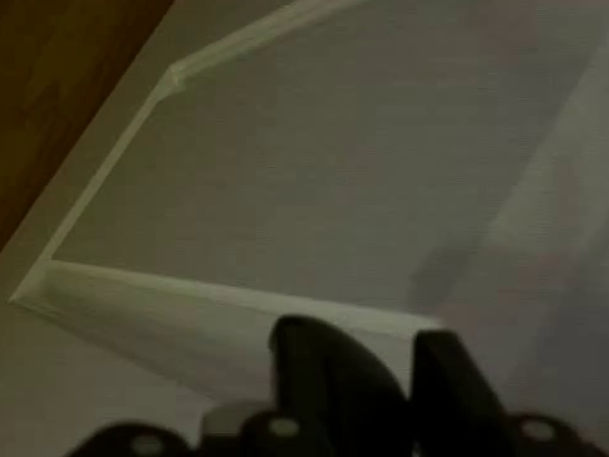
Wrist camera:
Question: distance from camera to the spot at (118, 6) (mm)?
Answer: 1057mm

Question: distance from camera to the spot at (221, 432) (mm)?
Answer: 133mm

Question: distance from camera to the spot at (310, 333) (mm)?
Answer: 164mm

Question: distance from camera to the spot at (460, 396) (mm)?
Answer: 146mm

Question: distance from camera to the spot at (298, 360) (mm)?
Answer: 152mm

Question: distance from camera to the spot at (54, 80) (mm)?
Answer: 1019mm

